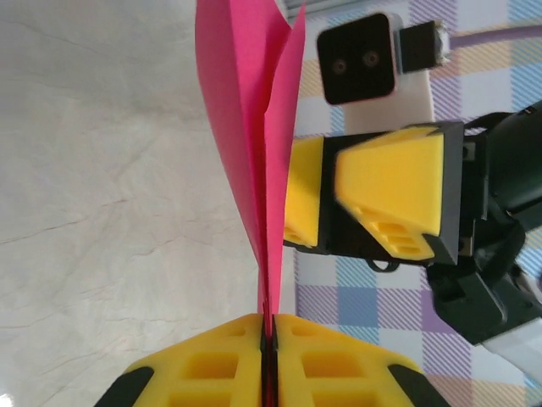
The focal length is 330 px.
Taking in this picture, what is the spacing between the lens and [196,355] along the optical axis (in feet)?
0.23

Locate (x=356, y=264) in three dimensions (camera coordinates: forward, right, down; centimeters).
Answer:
(71.4, 19.3, 12.8)

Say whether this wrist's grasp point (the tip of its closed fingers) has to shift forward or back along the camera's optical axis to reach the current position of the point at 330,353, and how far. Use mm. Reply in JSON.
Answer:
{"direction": "back", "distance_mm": 23}

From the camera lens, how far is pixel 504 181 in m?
0.20

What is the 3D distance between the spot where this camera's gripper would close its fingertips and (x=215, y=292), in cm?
31.5

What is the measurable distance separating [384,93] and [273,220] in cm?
12.7

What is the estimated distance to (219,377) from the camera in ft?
0.23

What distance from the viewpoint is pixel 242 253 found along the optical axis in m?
0.47

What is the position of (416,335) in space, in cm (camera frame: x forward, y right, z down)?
(67.2, 30.6, 26.6)

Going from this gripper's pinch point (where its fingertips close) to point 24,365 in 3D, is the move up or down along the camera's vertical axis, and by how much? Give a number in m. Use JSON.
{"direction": "down", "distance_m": 0.056}

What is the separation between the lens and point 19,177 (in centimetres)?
18.8

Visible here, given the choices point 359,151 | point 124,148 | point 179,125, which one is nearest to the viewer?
point 359,151

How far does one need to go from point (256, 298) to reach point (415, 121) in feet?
1.28

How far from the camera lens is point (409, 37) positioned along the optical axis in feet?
0.54

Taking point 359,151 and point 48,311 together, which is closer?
point 359,151

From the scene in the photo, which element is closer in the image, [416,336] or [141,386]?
[141,386]

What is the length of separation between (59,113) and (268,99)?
188 mm

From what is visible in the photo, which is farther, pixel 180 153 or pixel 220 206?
pixel 220 206

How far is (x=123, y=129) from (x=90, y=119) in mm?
31

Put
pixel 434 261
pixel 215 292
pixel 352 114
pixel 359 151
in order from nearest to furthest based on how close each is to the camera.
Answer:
1. pixel 359 151
2. pixel 434 261
3. pixel 352 114
4. pixel 215 292

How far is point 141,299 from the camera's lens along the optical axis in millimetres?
276

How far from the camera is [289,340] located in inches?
2.85

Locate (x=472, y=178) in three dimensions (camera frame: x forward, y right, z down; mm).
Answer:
(158, 99, -13)

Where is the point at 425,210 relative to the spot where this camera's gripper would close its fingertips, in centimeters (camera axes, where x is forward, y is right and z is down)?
(1.5, 5.1, -3.3)

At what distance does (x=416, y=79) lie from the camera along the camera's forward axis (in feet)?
0.56

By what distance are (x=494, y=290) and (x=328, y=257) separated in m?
0.51

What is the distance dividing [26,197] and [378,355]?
0.21 meters
